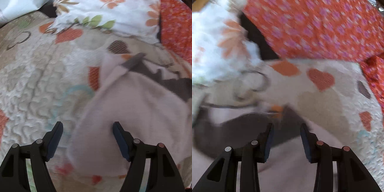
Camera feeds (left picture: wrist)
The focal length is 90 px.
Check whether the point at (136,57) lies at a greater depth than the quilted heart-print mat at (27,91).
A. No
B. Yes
B
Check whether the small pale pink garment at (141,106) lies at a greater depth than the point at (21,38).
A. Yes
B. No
B
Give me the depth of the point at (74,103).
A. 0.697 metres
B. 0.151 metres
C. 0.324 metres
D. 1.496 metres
B
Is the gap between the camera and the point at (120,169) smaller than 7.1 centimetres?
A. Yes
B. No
B
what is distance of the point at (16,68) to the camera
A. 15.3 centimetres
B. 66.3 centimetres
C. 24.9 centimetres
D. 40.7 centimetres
A
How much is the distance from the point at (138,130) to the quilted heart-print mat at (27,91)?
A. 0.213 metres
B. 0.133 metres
A
